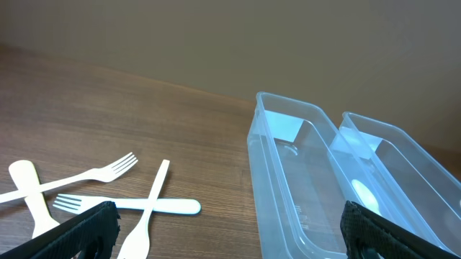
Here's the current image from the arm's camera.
In the photo, the container located at (310, 173) is found to the right of the gripper.
To center on the white fork located at (106, 173), the arm must translate left.
For the fingertips to be even with the container located at (310, 173), the arm must advance 28.2 centimetres.
Along the tool axis, the white fork located at (106, 173) sits beyond the tool tip by 17.5 centimetres.
